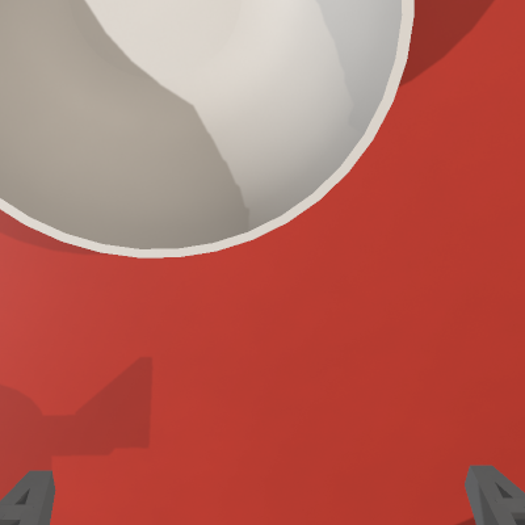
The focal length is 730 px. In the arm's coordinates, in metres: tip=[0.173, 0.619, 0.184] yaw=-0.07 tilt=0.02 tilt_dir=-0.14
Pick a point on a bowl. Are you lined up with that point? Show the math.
Bowl: pixel (147, 80)
Spot straight below the gripper: (227, 175)
Offset right in the image ~ -0.024 m
Offset up in the image ~ 0.023 m
Image right, in the arm's axes = (cos(yaw), sin(yaw)) = (cos(-0.07), sin(-0.07)) = (0.998, -0.070)
Image up, in the arm's axes = (-sin(yaw), cos(yaw)) = (0.070, 0.998)
Move = offset right * image right + offset up * image up = -0.024 * (0.998, -0.070) + 0.023 * (0.070, 0.998) = (-0.022, 0.025) m
Goal = tip + move = (0.173, 0.619) + (-0.022, 0.025) = (0.151, 0.644) m
Distance to move = sqrt((-0.022)**2 + 0.025**2) = 0.033 m
Lined up (within 0.02 m)? 0.033 >= 0.02, so no
